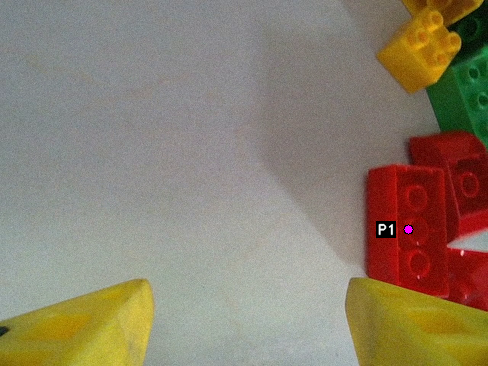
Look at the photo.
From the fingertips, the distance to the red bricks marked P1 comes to 9.4 cm.
